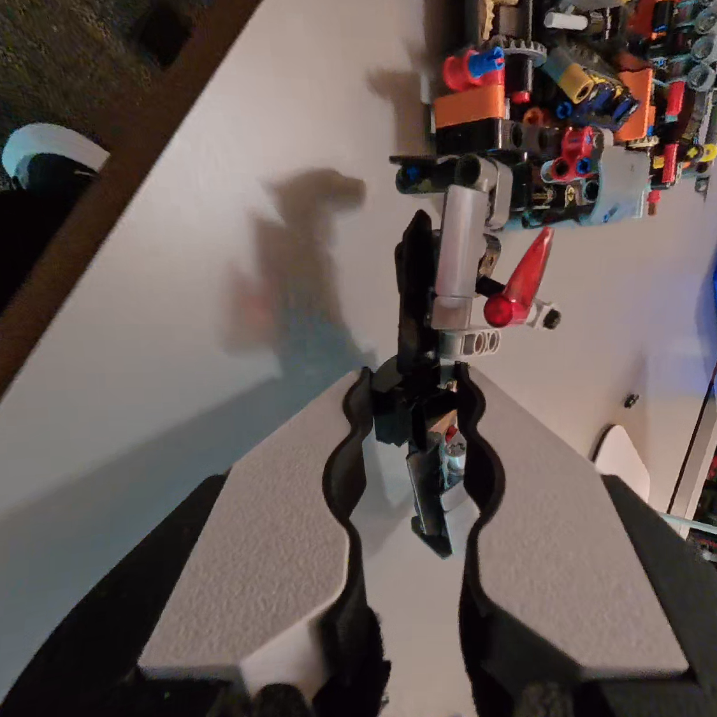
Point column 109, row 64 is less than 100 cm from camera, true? Yep
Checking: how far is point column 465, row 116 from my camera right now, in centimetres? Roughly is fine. 16 cm
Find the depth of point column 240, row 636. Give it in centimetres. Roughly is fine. 6 cm
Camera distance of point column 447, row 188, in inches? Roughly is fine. 5 in
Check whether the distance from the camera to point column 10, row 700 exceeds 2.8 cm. Yep
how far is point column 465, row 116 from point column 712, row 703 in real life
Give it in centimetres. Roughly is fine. 15 cm
